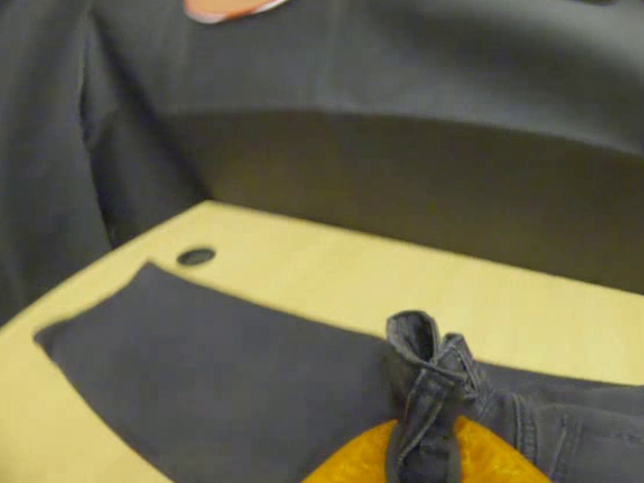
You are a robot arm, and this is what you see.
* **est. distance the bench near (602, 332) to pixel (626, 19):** 41.0 cm
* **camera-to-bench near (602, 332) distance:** 32.9 cm
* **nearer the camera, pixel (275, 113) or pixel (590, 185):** pixel (590, 185)
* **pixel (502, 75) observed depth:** 32.0 cm
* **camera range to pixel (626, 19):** 20.8 cm
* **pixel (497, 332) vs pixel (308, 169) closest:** pixel (497, 332)
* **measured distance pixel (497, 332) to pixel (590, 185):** 21.6 cm
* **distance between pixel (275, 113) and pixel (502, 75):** 31.9 cm
